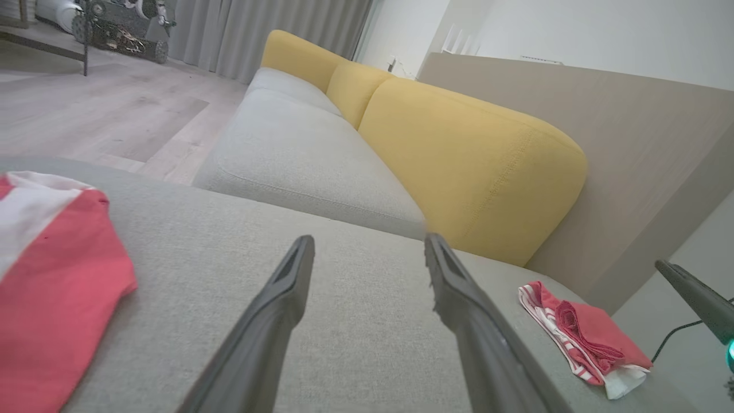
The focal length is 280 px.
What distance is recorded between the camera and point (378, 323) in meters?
0.281

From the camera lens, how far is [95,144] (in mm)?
1003

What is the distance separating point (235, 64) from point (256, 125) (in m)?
3.017

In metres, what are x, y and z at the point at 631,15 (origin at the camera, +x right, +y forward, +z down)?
(0.981, 0.973, -0.761)

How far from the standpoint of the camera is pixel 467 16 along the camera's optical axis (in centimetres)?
166.8

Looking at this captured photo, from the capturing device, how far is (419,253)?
1.506 feet

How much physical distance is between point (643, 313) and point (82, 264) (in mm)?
1168

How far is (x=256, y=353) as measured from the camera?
0.207 feet

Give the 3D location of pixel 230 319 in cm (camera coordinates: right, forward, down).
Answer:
(-11.0, 22.3, 8.1)

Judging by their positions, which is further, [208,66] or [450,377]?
[208,66]

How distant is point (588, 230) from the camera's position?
2.408 feet

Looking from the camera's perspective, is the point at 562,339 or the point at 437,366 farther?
the point at 562,339

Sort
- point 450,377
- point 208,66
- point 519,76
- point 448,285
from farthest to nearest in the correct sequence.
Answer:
point 208,66, point 519,76, point 450,377, point 448,285

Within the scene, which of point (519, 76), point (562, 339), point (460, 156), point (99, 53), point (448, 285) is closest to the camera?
point (448, 285)

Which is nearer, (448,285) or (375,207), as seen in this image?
(448,285)

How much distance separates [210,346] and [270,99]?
3.781ft

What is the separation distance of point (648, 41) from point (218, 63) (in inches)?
140.66

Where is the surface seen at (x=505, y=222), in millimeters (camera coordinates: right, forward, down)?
(348, 706, 9)

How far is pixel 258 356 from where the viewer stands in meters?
0.063

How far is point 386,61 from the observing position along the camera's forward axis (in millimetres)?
2326

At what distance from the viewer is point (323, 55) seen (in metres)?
2.515

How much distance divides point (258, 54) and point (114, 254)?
3615 millimetres

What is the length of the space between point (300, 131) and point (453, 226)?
21.29 inches
